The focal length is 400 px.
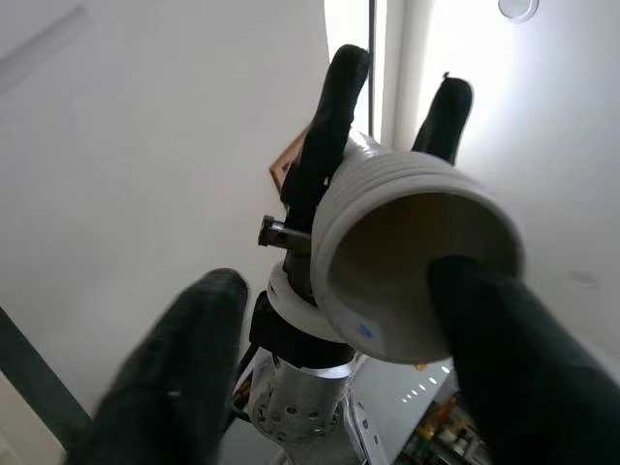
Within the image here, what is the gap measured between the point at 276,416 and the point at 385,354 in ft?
0.546

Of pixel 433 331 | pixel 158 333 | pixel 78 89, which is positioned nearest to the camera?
pixel 158 333

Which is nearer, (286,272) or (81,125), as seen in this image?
(286,272)

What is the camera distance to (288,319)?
0.194 m

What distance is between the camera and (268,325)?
20.4 cm

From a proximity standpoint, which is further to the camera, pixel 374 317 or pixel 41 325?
pixel 41 325

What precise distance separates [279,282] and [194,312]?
4.94 inches

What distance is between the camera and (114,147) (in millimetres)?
837

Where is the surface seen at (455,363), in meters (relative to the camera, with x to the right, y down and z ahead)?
(0.032, 0.030, 0.087)

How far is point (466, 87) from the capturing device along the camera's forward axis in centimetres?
16.6

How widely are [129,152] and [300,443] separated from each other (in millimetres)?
765

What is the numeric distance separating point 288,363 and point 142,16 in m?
0.863

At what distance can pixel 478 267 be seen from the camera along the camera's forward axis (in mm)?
87

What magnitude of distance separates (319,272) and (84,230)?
34.61 inches

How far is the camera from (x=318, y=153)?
0.167 m

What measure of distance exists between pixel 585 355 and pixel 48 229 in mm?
944

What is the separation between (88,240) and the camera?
83.7cm

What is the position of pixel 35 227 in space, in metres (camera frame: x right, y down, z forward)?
(-0.563, -0.006, 0.797)

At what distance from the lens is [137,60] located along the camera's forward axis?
0.827 metres

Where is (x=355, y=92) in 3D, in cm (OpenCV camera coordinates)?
(1.8, -5.7, 16.4)

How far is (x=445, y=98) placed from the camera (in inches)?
6.67

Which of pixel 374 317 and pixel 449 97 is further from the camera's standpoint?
pixel 449 97

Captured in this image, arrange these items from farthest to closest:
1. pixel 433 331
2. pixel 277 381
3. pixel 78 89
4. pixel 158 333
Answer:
pixel 78 89
pixel 277 381
pixel 433 331
pixel 158 333
